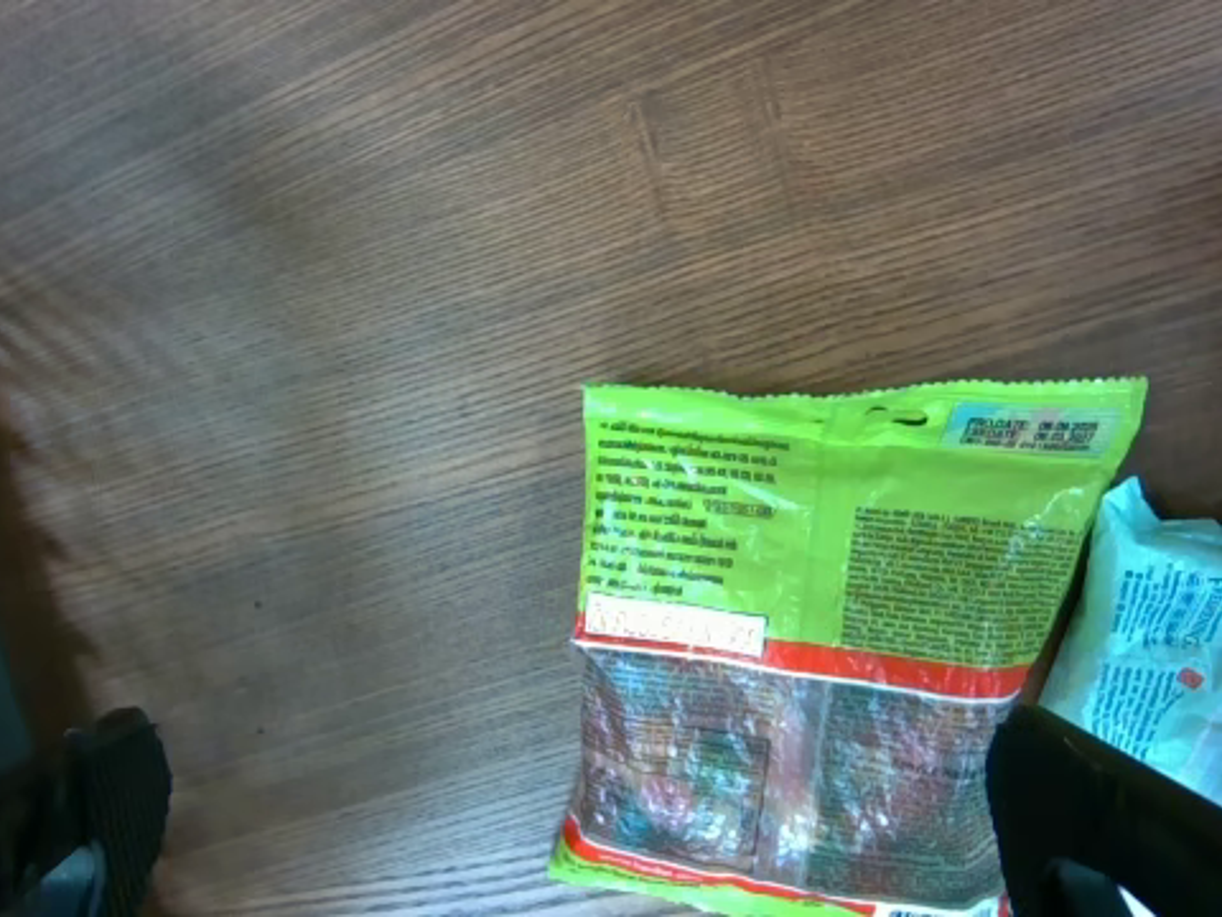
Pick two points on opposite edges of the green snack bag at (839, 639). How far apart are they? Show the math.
Physical size ≈ 12.2 cm
Edges: (579, 620), (1036, 654)
Apparent size = sqrt((1036 - 579)^2 + (654 - 620)^2) = 458 px
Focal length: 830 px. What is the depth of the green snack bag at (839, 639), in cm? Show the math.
Depth = focal length * physical size / apparent size = 830 * 12.2 / 458 = 22.1 cm
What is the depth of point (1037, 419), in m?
0.21
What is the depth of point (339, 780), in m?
0.28
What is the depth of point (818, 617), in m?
0.22
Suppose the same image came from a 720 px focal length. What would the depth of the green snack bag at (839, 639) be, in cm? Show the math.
Depth = focal length * physical size / apparent size = 720 * 12.2 / 458 = 19.2 cm
